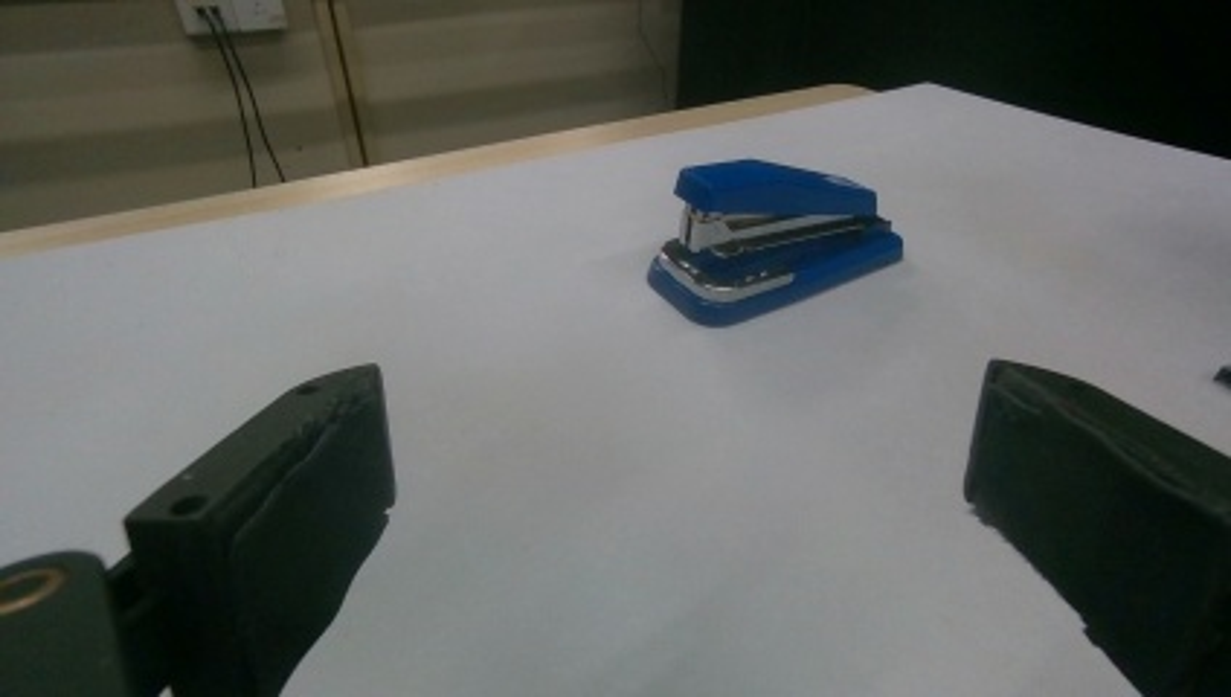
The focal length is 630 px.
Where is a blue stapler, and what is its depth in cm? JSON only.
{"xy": [785, 230], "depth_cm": 29.9}
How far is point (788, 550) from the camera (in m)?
0.188
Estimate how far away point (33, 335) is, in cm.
26.5
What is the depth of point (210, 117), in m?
1.178
